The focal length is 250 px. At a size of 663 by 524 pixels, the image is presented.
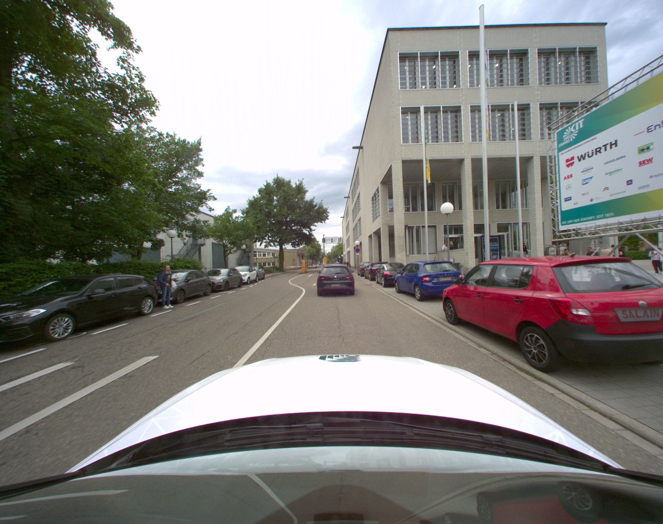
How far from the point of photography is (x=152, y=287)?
8743 millimetres

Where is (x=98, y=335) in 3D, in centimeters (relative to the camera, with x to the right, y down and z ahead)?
(-568, 178, 593)

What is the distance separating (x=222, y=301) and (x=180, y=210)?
11.3 meters

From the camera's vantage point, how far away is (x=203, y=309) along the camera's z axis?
9.02 m

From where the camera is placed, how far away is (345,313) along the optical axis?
7.34m

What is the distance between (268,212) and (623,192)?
44.2m

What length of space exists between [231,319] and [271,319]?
1.12 meters

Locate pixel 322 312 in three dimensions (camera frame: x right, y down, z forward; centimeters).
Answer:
(-43, 157, 763)

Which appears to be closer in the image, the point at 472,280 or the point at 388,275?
the point at 472,280

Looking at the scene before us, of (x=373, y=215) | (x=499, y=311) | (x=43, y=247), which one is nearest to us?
(x=499, y=311)

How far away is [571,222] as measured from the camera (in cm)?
719

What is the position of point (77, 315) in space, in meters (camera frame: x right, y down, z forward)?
(-6.43, 1.34, 6.16)

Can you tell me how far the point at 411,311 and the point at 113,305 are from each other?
872cm

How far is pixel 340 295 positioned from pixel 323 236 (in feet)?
94.8

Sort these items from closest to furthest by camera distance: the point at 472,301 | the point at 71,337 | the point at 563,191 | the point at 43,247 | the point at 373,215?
the point at 472,301 → the point at 71,337 → the point at 563,191 → the point at 43,247 → the point at 373,215

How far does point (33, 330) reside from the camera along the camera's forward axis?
5252mm

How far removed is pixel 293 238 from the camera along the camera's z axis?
4408 cm

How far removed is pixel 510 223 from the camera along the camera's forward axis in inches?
984

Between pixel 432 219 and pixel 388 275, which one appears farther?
pixel 432 219

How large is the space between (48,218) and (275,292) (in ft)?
33.1

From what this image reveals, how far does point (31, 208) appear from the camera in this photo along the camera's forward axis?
25.4 ft

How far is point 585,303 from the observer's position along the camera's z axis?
2.94m

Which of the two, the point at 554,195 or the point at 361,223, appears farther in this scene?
the point at 361,223
